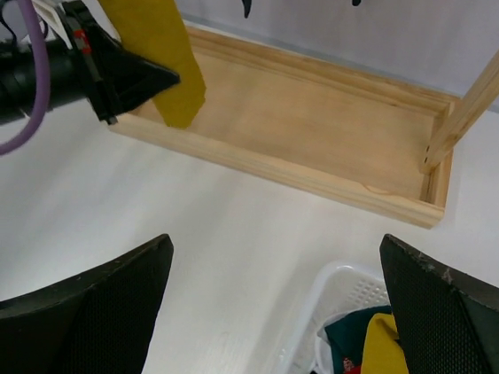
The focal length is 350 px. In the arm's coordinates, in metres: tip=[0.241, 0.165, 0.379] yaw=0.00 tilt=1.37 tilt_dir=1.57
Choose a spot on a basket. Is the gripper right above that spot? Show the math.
Basket: pixel (343, 287)
Where the gripper would land: (272, 336)
Gap right in the picture: about 0.087 m
Gap up in the picture: about 0.051 m
Picture right, in the arm's axes = (cos(yaw), sin(yaw)) = (cos(0.00), sin(0.00)) = (1.000, 0.000)
Picture up, in the arm's axes = (-sin(yaw), cos(yaw)) = (0.000, 1.000)
Move = gap right * picture right + gap up * picture up = 0.087 * (1.000, 0.000) + 0.051 * (0.000, 1.000) = (0.087, 0.051) m
Target = tip + move = (0.241, 0.165) + (0.087, 0.051) = (0.328, 0.216) m
Length of the move = sqrt(0.087^2 + 0.051^2) = 0.101 m
Lined up (within 0.02 m)? 0.101 >= 0.02, so no
